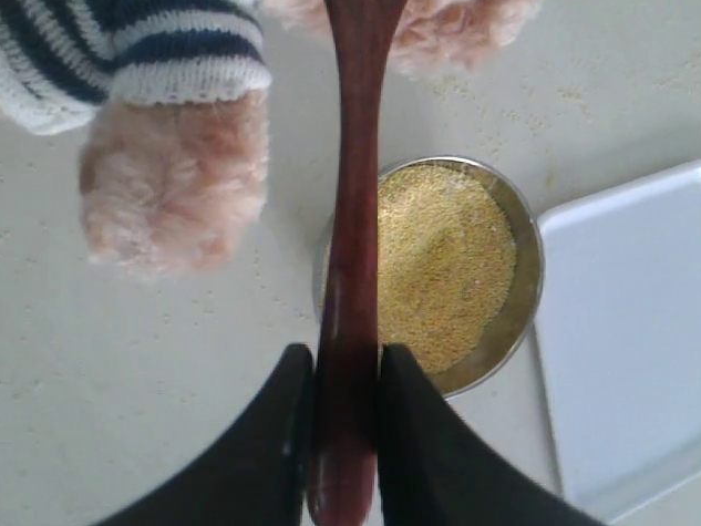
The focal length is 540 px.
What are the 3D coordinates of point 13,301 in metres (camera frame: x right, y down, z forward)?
(-0.180, 0.021, 0.296)

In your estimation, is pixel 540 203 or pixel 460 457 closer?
pixel 460 457

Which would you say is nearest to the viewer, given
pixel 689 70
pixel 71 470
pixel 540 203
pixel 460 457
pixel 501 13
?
pixel 460 457

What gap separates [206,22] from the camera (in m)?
0.150

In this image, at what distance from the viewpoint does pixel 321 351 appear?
0.356 ft

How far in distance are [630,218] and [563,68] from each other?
0.128 metres

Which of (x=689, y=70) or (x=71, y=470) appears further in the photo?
(x=689, y=70)

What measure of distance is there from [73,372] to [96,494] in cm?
7.4

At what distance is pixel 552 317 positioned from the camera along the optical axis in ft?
1.349

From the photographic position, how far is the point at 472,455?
0.255ft

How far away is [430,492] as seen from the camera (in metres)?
0.068

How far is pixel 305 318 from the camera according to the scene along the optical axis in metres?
0.351

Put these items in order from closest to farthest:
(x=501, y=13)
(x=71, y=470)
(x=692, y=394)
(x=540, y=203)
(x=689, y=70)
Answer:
1. (x=501, y=13)
2. (x=71, y=470)
3. (x=540, y=203)
4. (x=689, y=70)
5. (x=692, y=394)

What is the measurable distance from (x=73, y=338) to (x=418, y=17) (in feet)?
0.827

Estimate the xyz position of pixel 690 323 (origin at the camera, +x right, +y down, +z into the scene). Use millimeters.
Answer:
(280, 50, 458)

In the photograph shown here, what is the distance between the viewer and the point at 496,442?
41.5 cm

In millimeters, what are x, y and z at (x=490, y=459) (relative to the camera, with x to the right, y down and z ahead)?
(19, 27, 77)

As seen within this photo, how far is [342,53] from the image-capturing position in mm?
112

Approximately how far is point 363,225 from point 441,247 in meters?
0.235

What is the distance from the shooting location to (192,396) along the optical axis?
1.097 ft

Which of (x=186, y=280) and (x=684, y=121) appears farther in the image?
(x=684, y=121)

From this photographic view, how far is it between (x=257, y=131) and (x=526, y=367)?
1.067 ft

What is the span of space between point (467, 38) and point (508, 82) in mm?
203
